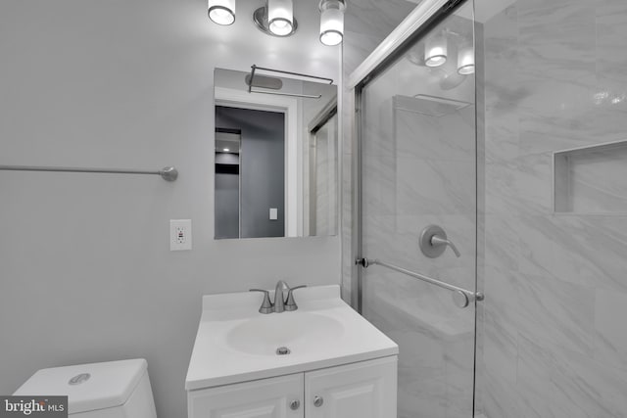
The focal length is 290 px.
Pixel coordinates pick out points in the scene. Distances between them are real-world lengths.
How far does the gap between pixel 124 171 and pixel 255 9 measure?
847 millimetres

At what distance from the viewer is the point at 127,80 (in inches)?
43.3

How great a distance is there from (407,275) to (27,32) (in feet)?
5.32

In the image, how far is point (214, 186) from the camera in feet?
3.84

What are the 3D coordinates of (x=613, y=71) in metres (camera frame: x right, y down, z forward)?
(0.98, -0.45, 0.95)

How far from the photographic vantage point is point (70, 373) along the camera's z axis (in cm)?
97

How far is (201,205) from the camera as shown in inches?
46.1

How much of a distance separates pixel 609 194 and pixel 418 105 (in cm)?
71

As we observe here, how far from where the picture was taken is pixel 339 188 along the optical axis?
1.33 meters

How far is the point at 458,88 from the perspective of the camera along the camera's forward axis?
88 cm

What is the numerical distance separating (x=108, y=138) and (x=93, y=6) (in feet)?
1.60

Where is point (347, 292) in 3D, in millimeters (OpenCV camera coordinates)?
(158, 390, 1354)

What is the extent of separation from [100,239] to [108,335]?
359 mm

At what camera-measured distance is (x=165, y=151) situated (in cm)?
114

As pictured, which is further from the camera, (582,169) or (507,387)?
(507,387)

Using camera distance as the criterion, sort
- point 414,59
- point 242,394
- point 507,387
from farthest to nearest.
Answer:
point 507,387 → point 414,59 → point 242,394

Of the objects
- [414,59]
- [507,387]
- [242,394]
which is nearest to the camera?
[242,394]

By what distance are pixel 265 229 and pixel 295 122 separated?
0.48 meters

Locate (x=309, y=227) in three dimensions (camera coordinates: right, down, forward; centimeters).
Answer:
(-2, 8, 126)

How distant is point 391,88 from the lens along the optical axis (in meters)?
1.14

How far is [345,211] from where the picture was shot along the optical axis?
1.35m

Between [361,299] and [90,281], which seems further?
[361,299]

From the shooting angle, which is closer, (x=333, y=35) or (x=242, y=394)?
(x=242, y=394)
